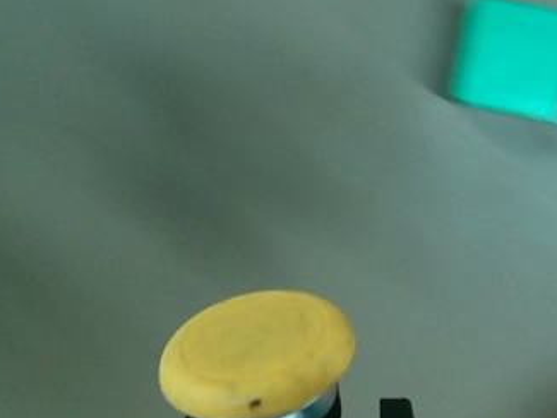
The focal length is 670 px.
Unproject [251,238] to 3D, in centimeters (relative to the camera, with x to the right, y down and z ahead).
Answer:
(-1.5, 1.7, 38.0)

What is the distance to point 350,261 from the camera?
14.65 inches

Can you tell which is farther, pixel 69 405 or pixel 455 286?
pixel 69 405

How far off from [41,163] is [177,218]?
0.278ft

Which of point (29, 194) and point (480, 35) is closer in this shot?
point (480, 35)

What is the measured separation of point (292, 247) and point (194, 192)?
0.208 ft

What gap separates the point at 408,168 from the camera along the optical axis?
0.358 metres

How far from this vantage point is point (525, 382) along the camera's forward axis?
0.365 meters

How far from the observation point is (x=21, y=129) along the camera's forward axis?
394 millimetres

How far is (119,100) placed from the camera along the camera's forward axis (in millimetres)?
381

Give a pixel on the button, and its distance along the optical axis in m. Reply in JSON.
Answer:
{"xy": [261, 360], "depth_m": 0.133}

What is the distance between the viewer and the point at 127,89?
37.9cm

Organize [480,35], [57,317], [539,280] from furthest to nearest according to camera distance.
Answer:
1. [57,317]
2. [539,280]
3. [480,35]

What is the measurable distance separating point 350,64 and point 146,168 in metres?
0.129

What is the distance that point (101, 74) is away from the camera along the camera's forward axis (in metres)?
0.380

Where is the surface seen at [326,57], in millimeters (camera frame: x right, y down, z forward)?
(26, -82, 356)

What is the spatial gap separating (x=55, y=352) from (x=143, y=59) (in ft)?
0.599

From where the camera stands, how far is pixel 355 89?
356 millimetres
